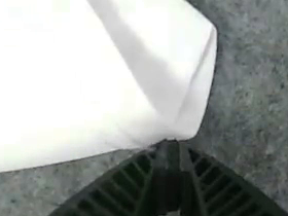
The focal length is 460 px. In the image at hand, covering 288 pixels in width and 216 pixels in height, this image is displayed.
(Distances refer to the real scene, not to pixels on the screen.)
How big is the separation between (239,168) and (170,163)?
1.04 inches

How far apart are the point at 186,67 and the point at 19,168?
0.056 metres

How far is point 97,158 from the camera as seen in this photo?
138 millimetres

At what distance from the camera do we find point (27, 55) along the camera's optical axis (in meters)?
0.135

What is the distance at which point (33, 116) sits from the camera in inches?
5.24

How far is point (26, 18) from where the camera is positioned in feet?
0.446

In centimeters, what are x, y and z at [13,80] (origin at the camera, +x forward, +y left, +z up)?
(13.5, 3.5, 0.8)

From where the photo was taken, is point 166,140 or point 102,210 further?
point 166,140

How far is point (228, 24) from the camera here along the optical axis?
0.137 metres

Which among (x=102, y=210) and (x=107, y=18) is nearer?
(x=102, y=210)

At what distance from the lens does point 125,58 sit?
131mm

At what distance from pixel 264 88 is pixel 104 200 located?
5.9 cm

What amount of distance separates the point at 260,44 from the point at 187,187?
50 millimetres

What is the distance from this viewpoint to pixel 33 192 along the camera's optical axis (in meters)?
0.143

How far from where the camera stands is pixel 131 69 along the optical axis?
13.1 cm

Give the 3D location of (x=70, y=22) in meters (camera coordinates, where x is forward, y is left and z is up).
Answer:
(0.134, 0.021, 0.024)

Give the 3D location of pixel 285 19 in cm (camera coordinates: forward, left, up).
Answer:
(13.5, -4.3, 2.7)

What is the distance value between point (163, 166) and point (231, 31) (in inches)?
1.85

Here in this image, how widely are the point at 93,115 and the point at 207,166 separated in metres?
0.034

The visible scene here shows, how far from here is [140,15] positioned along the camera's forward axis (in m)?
0.132
